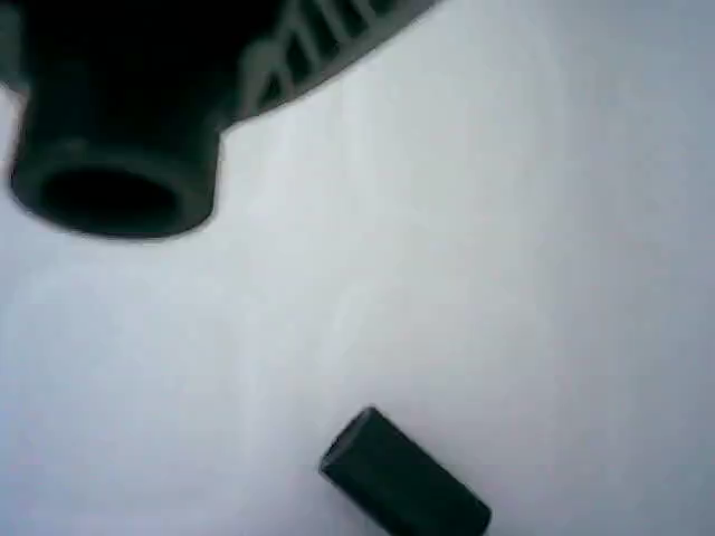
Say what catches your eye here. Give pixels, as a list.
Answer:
- black cylindrical sleeve [112,168]

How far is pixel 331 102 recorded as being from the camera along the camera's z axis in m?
0.244
